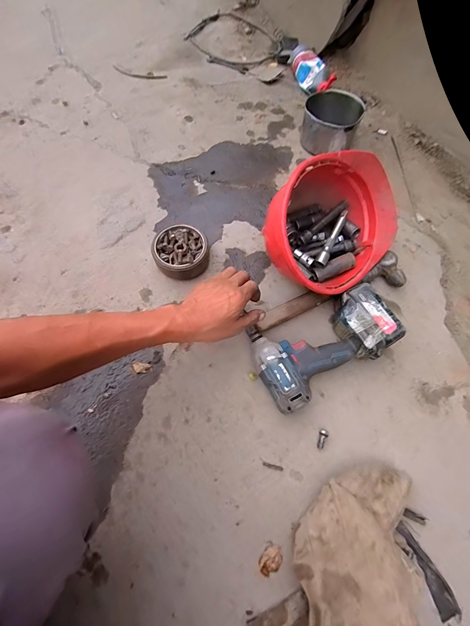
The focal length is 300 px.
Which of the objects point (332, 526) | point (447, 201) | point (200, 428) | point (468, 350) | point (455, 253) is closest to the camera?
point (332, 526)

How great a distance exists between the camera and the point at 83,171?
718mm

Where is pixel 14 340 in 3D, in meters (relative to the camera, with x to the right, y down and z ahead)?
(-0.223, 0.028, 0.307)

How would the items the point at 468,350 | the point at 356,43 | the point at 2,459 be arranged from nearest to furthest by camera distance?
the point at 2,459 < the point at 468,350 < the point at 356,43

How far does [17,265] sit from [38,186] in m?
0.216

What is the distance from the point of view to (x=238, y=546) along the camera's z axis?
43.9 cm

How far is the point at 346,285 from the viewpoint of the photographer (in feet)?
1.773

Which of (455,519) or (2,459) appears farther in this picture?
(455,519)

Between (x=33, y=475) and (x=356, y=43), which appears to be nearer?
(x=33, y=475)

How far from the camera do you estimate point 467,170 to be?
74.2 centimetres

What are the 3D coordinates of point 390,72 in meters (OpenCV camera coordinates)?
(0.415, -0.642, 0.811)

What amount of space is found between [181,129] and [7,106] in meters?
0.474

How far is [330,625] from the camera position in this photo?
0.338 m

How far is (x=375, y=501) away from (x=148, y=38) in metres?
1.327

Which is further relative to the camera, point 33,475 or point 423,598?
point 423,598

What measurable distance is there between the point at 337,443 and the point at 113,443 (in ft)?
1.186

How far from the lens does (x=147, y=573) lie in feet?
1.395

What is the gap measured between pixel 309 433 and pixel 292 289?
272 millimetres

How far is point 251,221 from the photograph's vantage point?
66.3 centimetres

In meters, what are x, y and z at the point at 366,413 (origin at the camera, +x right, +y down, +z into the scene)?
(0.222, 0.171, 0.515)

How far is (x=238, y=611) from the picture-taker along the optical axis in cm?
40.9

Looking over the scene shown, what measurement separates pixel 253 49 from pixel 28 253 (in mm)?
917

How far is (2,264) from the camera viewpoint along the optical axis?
0.607 m
